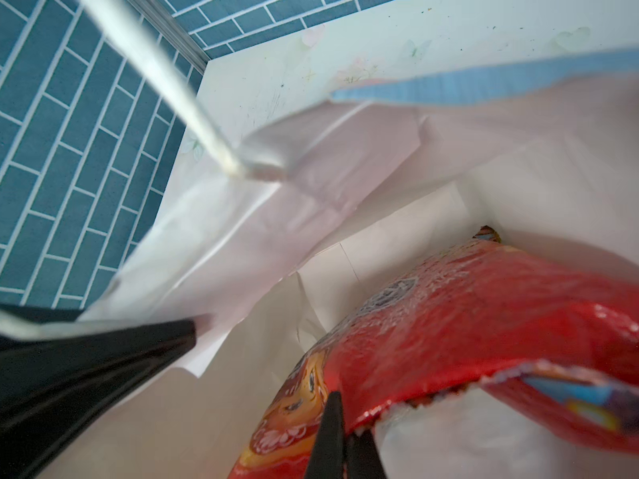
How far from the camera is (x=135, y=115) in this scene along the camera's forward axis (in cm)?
64.0

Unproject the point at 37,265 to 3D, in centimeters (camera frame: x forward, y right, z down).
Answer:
(51.7, -49.6, 4.4)

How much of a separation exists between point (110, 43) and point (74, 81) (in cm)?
11.2

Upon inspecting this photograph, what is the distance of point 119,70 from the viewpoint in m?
0.611

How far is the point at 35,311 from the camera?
0.246 ft

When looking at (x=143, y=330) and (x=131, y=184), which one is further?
(x=131, y=184)

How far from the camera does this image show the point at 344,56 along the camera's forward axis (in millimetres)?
495

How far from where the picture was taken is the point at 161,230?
0.219 ft

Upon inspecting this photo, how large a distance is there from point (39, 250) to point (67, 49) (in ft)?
1.129

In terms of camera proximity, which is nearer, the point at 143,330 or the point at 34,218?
the point at 143,330

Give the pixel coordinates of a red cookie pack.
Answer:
(490,315)

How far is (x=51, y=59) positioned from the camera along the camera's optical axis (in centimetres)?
52.5

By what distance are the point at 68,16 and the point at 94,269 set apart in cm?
43.5

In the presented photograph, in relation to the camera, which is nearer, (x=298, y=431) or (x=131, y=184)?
(x=298, y=431)

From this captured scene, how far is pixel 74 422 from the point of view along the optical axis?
8.4cm

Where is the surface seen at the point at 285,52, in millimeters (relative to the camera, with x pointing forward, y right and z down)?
(579, -66, -359)

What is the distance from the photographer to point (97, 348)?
0.248 feet

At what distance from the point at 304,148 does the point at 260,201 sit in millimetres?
15
